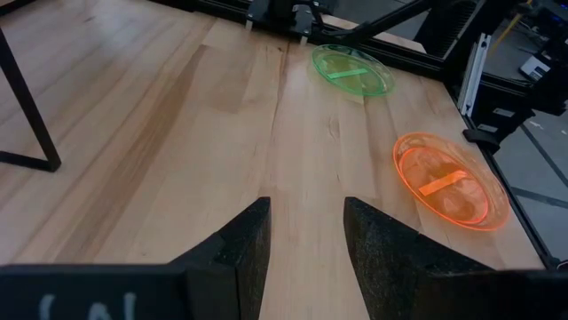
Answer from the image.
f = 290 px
[request] Which would the camera see as farther away: point column 211, row 94 or point column 82, row 110? Format: JSON
[reply] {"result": "point column 211, row 94"}
[request] Can you estimate how far point column 484, row 292 is from point column 23, row 65? Give it in m. Format: JSON
[reply] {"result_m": 0.464}
[request] distance from camera to point column 23, row 65? Give it in m. Format: JSON
[reply] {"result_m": 0.333}
